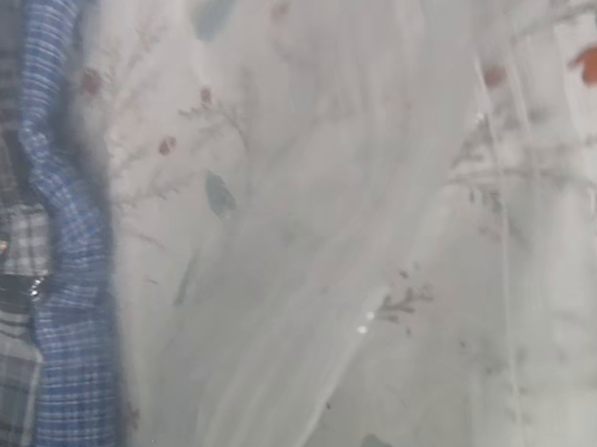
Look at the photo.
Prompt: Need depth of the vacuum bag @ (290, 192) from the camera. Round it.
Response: Depth: 20cm.

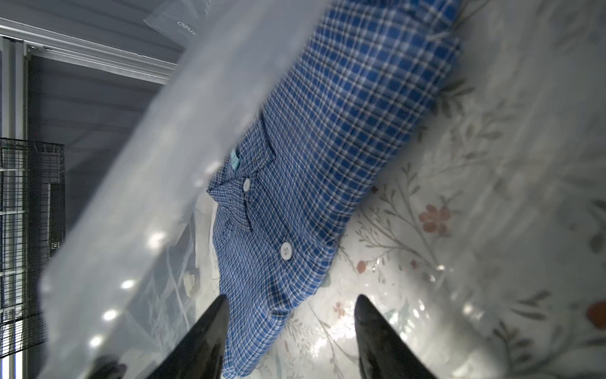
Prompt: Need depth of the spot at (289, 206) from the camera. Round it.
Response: Depth: 17cm.

